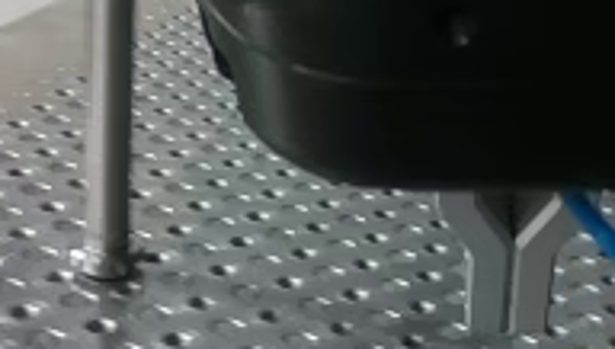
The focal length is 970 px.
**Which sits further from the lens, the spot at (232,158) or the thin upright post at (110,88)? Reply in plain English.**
The spot at (232,158), by depth.

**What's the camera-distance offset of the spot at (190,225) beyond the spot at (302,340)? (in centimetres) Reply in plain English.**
Just about 5.5 cm.

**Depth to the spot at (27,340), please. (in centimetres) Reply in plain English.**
24.9 cm.

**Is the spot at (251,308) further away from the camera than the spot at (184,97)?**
no

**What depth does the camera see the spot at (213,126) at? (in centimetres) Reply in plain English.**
It's about 39.8 cm away.

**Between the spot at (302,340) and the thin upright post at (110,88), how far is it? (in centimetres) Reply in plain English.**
Approximately 8.2 cm.

